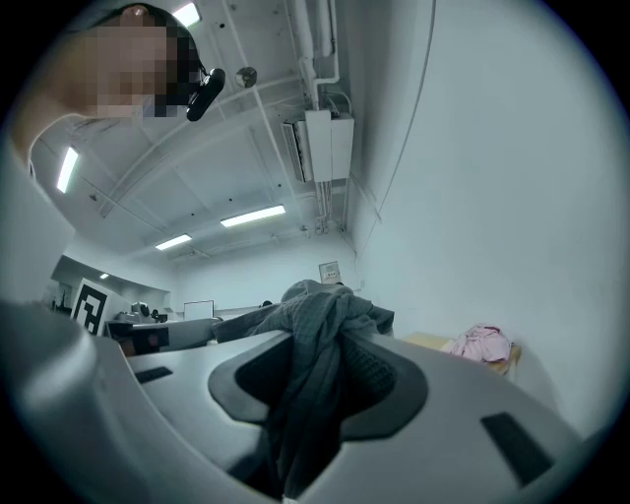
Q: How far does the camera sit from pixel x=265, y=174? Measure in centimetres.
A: 230.8
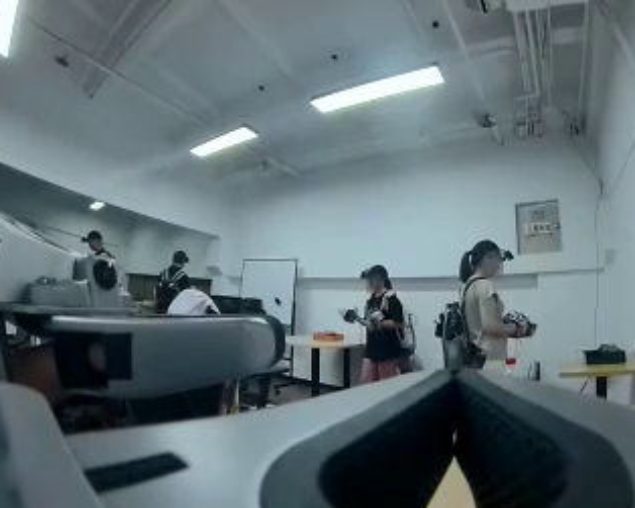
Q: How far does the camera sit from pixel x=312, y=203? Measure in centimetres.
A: 448.6
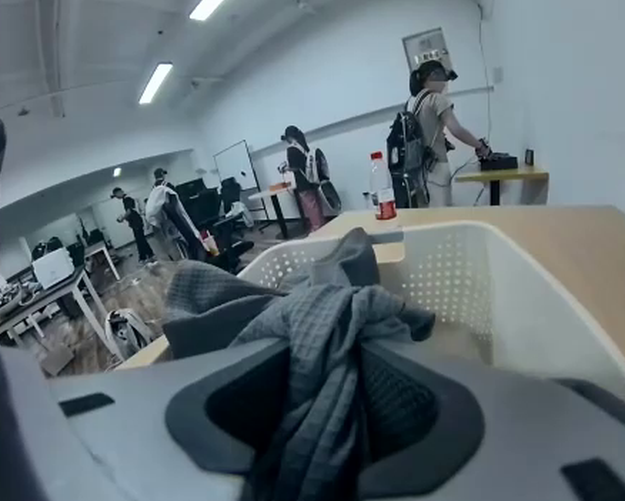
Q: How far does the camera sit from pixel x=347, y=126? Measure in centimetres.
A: 259.5
